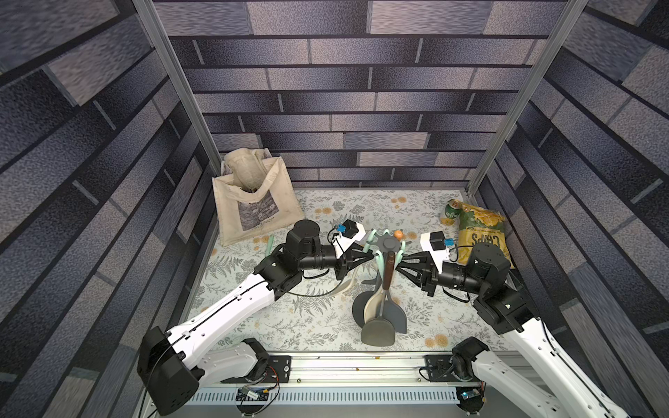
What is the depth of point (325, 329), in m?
0.833
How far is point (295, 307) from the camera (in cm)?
87.6
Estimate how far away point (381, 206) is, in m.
1.173
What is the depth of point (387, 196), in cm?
120.9
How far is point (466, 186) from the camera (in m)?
1.271
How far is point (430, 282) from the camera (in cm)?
54.8
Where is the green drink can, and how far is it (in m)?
(454, 206), 1.022 m
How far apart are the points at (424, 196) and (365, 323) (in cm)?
71.5
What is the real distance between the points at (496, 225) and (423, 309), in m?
0.444
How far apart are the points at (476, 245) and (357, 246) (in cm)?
26.1
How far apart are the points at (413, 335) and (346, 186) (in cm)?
72.8
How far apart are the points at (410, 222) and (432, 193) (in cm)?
22.7
